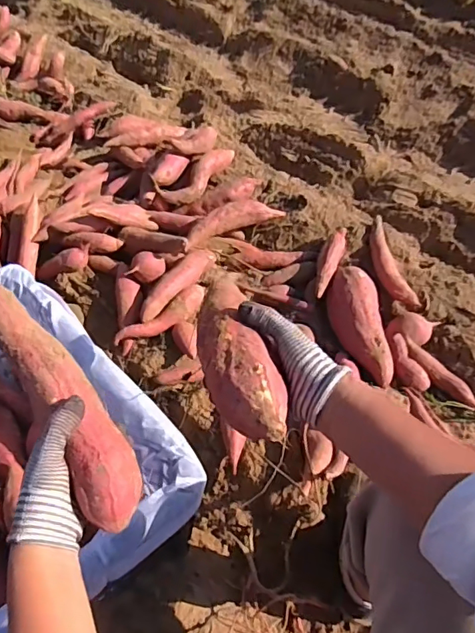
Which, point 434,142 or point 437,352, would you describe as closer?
point 437,352

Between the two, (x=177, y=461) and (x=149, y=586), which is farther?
(x=149, y=586)

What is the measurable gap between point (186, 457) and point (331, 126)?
130.0 cm

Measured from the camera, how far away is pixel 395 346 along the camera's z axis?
1011 mm

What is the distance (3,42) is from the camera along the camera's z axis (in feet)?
5.861

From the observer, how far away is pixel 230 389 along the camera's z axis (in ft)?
1.424

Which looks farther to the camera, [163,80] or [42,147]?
[163,80]

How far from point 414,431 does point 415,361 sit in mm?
638

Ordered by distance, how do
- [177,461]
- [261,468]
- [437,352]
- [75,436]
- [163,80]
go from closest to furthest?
[75,436] → [177,461] → [261,468] → [437,352] → [163,80]

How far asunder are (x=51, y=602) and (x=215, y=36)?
2.047 metres

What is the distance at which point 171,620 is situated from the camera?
27.79 inches

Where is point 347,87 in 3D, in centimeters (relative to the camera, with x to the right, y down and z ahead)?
(34.1, -72.1, 167.6)

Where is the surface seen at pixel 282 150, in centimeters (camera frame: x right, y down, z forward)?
(12.2, -47.2, 148.1)

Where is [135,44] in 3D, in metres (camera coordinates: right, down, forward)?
(-0.366, -0.951, 1.788)

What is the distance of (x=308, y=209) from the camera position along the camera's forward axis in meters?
1.241

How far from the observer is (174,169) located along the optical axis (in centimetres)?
125.2

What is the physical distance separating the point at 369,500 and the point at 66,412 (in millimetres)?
301

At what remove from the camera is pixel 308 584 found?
95.6 cm

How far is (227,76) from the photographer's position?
1821mm

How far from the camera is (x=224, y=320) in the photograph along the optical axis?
1.582ft

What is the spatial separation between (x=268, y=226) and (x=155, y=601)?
0.859m

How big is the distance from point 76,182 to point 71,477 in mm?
1103

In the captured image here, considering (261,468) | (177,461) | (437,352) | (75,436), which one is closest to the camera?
(75,436)
